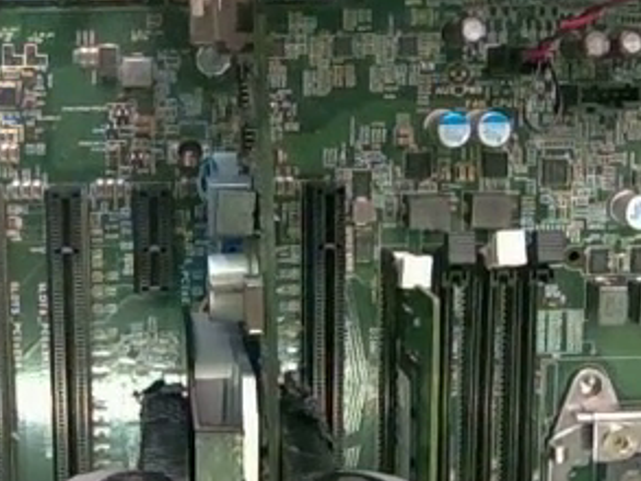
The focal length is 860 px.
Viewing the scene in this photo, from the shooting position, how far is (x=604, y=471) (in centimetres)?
23.5

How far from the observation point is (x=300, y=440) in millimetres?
135

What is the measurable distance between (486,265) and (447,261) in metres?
0.012

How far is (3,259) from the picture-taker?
0.201m

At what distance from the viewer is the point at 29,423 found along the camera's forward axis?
210mm

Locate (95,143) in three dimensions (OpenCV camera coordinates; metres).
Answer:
(-0.054, -0.023, 0.200)

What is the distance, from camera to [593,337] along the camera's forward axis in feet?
0.755

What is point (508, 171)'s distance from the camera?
8.58 inches

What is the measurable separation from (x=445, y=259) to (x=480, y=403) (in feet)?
0.143

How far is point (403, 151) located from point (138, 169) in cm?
6.4

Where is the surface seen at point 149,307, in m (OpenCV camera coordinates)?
(-0.042, 0.016, 0.210)

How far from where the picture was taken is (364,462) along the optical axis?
0.738 feet

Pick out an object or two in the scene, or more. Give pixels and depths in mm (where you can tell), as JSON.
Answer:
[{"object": "gpu", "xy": [224, 331]}, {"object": "motherboard", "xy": [71, 101], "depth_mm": 197}]

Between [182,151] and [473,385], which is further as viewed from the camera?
[473,385]

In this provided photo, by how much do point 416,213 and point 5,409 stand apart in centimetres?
11.1

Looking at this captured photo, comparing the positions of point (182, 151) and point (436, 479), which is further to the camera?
point (436, 479)

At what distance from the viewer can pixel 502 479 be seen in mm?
232
